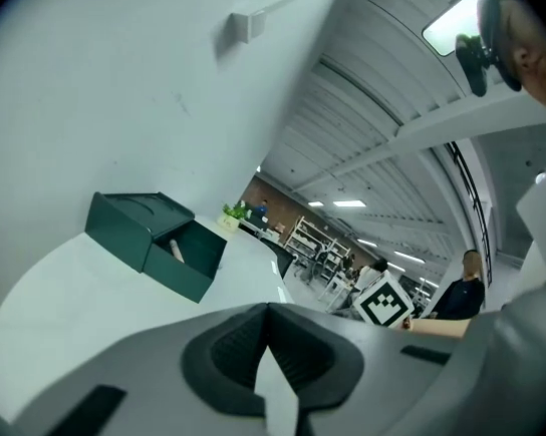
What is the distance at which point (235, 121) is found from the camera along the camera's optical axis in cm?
61.8

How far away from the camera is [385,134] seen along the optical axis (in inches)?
52.32

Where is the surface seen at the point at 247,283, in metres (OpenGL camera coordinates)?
(-0.071, -0.183, -0.396)

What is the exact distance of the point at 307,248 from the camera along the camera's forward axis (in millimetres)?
4292

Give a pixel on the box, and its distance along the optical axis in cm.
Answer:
(150,241), 19.2 cm

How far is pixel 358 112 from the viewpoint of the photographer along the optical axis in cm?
131.1

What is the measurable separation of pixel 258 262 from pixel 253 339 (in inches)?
21.74

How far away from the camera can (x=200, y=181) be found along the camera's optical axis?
25.55 inches

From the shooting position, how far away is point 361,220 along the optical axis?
3.927 metres

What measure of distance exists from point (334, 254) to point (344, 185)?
6.344 feet

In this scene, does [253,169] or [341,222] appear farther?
[341,222]

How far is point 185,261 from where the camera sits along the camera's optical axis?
0.312 m

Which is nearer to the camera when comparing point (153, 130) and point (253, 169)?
point (153, 130)

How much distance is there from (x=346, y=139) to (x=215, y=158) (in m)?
2.214

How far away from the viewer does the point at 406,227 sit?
8.942 ft

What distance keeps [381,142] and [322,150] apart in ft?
3.863

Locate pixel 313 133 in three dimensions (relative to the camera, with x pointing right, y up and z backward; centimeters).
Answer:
(70.6, 146.6, -243.1)

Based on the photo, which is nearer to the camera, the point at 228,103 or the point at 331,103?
the point at 228,103
